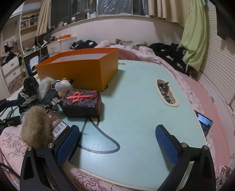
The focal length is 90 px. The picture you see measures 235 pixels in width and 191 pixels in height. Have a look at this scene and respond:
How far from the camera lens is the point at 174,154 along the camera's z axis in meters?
0.057

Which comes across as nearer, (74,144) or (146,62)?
(74,144)

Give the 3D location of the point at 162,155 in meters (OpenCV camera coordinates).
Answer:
(0.055, 0.068, 0.086)

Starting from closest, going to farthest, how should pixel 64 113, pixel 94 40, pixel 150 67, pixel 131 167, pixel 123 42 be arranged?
pixel 131 167 < pixel 64 113 < pixel 150 67 < pixel 123 42 < pixel 94 40

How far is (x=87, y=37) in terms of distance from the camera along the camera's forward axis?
1213 mm

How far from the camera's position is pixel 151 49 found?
0.936 meters

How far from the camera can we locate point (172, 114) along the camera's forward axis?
0.136 m

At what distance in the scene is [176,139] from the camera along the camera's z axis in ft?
0.225

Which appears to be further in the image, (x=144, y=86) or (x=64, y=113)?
(x=144, y=86)

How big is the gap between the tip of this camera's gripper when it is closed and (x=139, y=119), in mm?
33

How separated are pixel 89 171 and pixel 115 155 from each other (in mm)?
37

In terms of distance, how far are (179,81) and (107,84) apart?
0.530 m

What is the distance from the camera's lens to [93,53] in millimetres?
241

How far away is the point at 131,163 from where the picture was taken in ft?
0.272

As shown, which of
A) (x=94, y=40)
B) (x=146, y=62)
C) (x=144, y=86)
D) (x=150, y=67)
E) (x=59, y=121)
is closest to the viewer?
(x=59, y=121)

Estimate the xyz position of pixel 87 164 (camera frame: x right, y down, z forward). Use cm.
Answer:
(-3.4, 7.4, 8.0)

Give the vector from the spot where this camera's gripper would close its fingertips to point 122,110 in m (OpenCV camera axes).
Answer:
(0.007, -0.020, 0.016)

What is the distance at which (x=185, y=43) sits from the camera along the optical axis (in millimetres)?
611

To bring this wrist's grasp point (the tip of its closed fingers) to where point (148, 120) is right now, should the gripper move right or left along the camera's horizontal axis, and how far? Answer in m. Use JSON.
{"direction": "right", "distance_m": 0.045}

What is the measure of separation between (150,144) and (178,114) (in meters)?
0.084

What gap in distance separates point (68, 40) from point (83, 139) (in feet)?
5.389

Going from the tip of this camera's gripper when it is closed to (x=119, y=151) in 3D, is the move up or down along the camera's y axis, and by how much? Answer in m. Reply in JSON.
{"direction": "down", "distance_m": 0.025}

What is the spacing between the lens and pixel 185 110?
0.462 feet

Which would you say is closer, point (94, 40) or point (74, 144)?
point (74, 144)

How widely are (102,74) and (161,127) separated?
5.04 inches

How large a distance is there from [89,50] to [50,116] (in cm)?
21.9

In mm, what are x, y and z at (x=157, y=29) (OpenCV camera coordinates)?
(571, -1005, 900)
